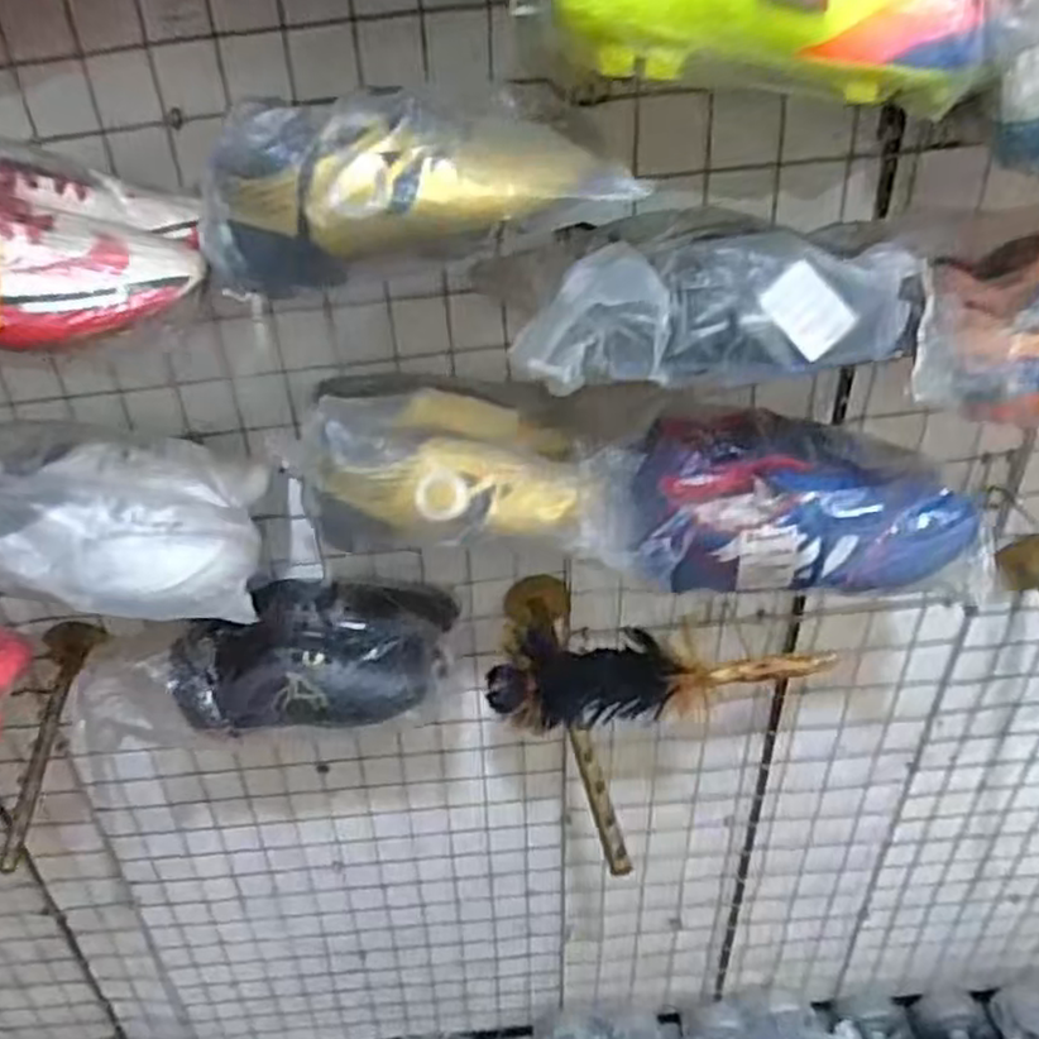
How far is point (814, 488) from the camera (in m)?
0.622
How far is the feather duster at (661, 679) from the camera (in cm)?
78.1
